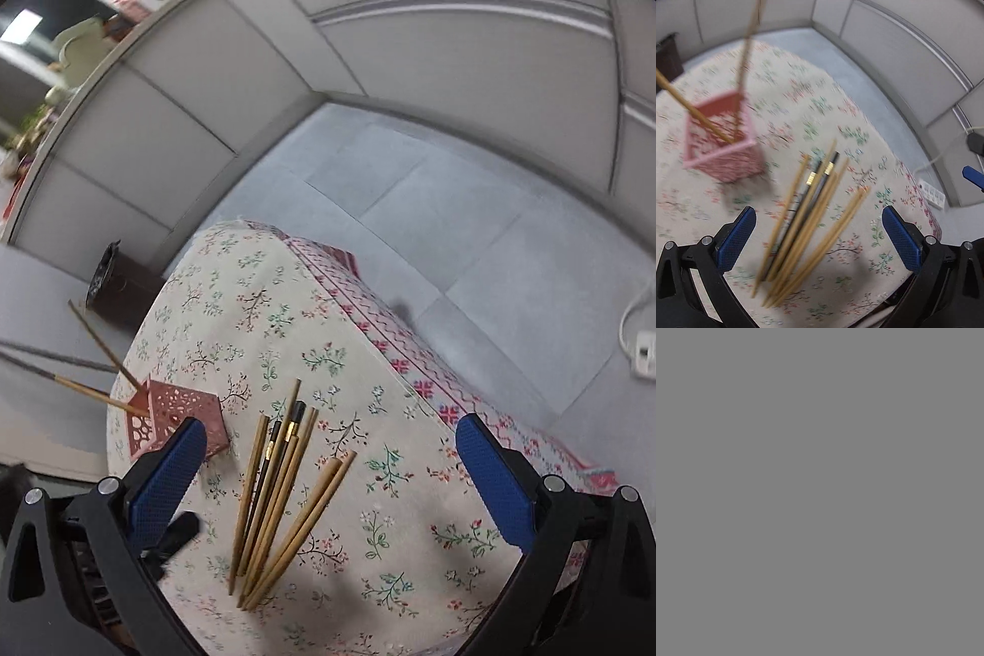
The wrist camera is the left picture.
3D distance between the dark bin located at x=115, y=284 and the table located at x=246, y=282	81.5 cm
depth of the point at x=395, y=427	23.5 cm
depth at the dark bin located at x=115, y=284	89.5 cm
